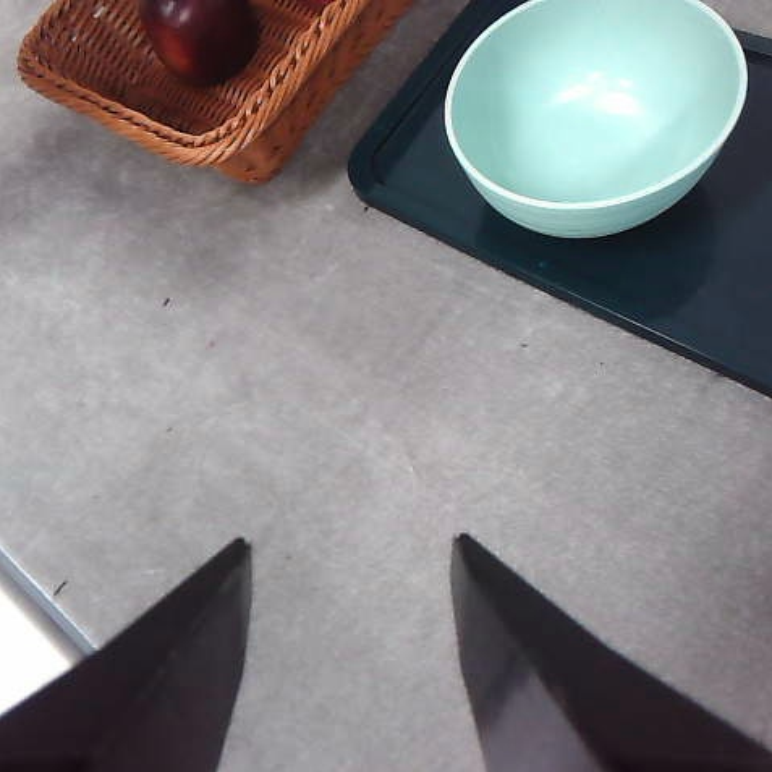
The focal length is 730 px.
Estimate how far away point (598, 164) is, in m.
0.352
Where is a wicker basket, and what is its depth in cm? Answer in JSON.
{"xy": [88, 57], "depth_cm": 45.9}
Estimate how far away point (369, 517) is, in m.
0.321
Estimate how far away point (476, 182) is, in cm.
30.4
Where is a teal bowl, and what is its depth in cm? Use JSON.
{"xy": [591, 109], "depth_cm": 35.6}
